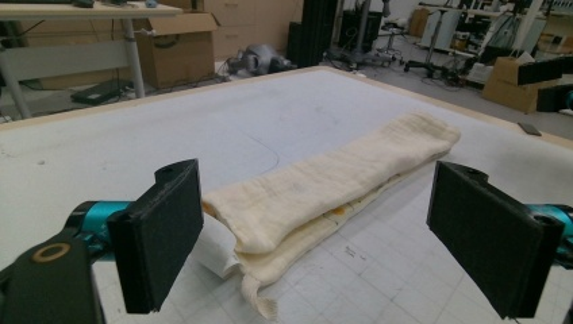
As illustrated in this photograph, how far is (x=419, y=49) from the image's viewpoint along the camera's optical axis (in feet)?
12.169

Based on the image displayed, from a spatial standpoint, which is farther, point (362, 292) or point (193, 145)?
point (193, 145)

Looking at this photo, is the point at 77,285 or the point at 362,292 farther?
the point at 362,292

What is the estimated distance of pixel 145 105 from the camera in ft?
1.293

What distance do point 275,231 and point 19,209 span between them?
0.192m

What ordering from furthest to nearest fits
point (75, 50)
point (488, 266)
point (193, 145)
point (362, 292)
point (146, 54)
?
point (146, 54)
point (75, 50)
point (193, 145)
point (362, 292)
point (488, 266)

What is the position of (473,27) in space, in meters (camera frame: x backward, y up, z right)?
(-3.486, 1.603, 2.262)

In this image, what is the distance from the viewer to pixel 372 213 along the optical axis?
243 mm

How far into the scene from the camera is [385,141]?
33.0 cm

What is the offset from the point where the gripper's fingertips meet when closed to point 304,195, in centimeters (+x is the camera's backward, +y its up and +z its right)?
(-11.4, -2.0, 0.4)

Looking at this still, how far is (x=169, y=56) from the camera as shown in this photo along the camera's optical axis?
7.123ft

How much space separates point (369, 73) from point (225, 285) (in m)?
3.217

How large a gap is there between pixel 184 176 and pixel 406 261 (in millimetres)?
177

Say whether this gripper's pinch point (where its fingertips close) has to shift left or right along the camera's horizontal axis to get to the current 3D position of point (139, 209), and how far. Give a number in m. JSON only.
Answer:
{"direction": "left", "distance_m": 0.044}

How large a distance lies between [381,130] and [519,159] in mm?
174

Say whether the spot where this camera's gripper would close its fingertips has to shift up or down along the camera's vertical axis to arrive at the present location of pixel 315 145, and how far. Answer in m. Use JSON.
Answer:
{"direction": "up", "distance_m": 0.025}

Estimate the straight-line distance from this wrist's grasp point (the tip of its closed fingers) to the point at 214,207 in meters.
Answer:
0.104

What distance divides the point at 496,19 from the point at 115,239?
12.688ft

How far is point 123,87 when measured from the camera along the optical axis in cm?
206.8

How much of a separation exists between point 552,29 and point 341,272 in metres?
4.373

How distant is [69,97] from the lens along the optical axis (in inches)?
79.18

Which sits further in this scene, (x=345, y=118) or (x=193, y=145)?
(x=345, y=118)

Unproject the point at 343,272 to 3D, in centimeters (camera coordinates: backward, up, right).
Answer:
(-19.1, -7.3, 3.8)

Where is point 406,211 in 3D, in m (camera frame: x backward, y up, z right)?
(-0.249, -0.043, 0.103)

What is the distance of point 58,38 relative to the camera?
1.878m

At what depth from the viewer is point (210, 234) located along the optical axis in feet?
0.547

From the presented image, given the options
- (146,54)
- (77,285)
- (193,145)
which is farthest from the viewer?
(146,54)
